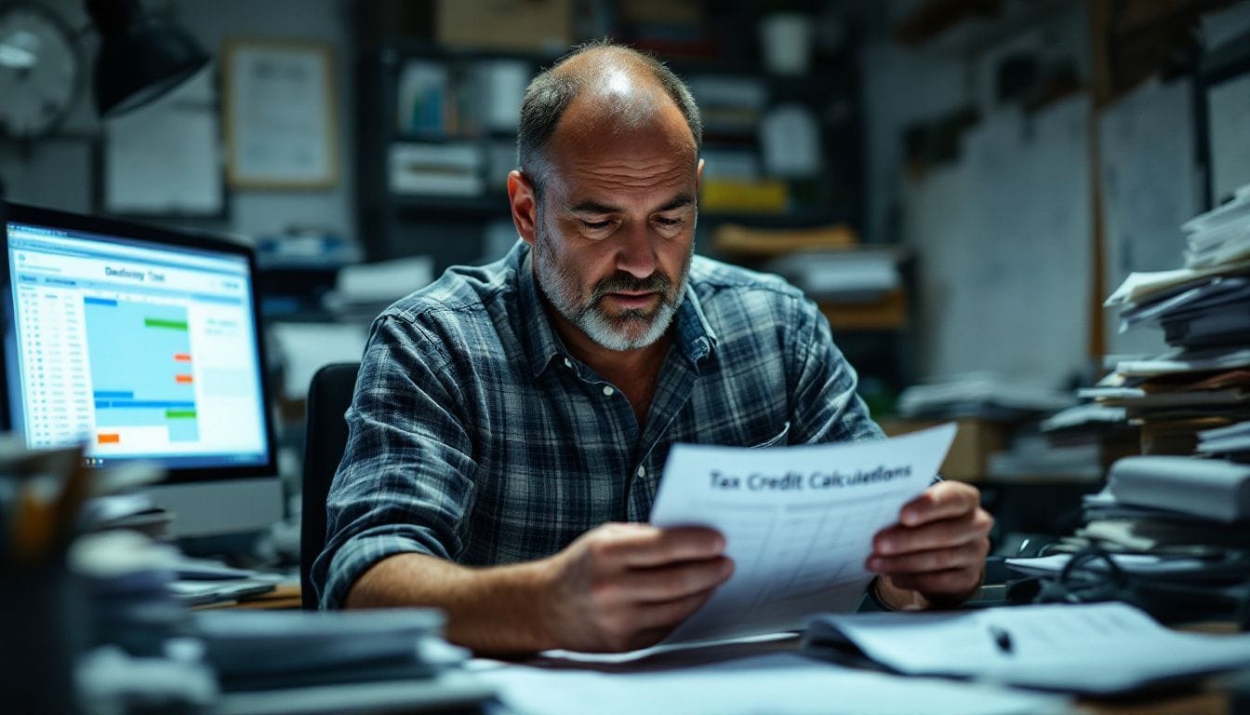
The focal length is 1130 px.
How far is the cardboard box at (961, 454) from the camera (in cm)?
249.8
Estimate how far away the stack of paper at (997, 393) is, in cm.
247.5
